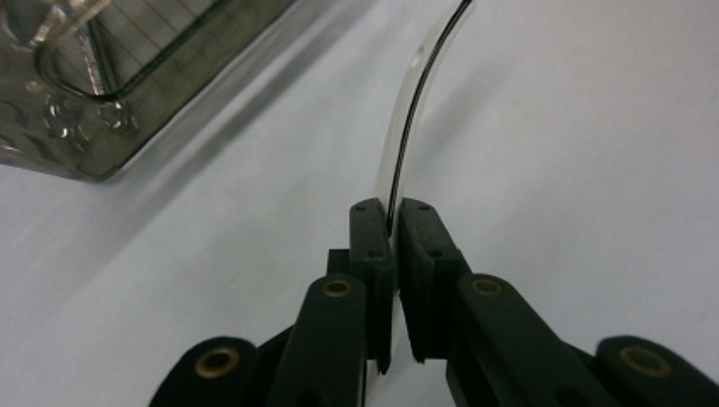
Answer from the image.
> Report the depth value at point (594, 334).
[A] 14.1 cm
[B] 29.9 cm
A
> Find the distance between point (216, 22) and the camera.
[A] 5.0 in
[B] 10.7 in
A
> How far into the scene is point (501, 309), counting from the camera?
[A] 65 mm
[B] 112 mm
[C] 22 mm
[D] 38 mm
A
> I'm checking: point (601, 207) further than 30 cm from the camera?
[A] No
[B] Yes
A
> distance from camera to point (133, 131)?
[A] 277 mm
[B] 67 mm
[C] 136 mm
C
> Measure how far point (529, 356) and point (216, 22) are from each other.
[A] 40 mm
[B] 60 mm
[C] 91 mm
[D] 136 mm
D
